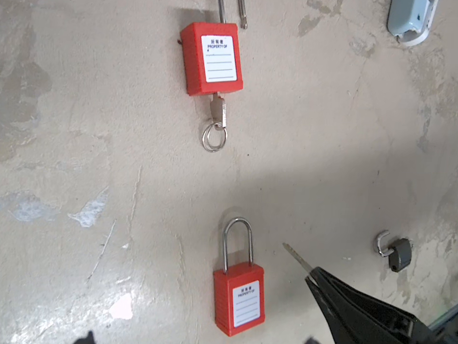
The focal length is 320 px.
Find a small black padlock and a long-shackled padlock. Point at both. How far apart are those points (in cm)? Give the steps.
Small black padlock: at (397, 250), depth ~ 39.1 cm
Long-shackled padlock: at (208, 40), depth ~ 22.8 cm
Offset across the image ~ 29.2 cm
Depth offset = 39.1 - 22.8 = 16.3 cm
Straight-line distance = sqrt(offset across the image**2 + depth offset**2) = sqrt(29.2**2 + 16.3**2) = 33.4 cm
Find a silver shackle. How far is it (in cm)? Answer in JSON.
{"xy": [234, 220], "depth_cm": 27.4}
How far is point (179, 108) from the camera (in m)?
0.243
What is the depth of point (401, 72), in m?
0.388
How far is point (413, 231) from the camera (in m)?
0.429
